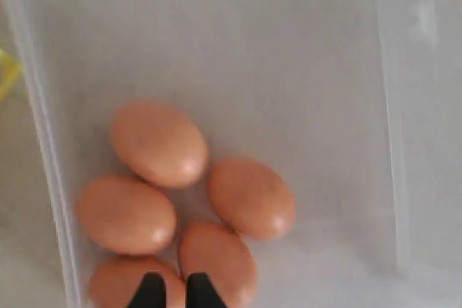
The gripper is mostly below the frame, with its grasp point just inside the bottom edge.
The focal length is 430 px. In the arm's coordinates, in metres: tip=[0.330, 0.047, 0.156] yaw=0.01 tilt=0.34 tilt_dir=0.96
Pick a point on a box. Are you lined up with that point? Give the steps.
Box: at (324, 78)
Going straight down, the gripper lands at: (137, 229)
Offset right in the image ≈ 0.134 m
Offset up in the image ≈ 0.096 m
Image right, in the arm's axes = (cos(yaw), sin(yaw)) = (cos(0.01), sin(0.01)) = (1.000, 0.010)
Image up, in the arm's axes = (-sin(yaw), cos(yaw)) = (-0.010, 1.000)
Move = offset right × image right + offset up × image up = 0.134 × (1.000, 0.010) + 0.096 × (-0.010, 1.000) = (0.133, 0.097) m
Target = tip + move = (0.330, 0.047) + (0.133, 0.097) = (0.463, 0.144) m
Distance to move = √(0.133² + 0.097²) = 0.165 m
Lined up (within 0.02 m)? 0.165 ≥ 0.02, so no
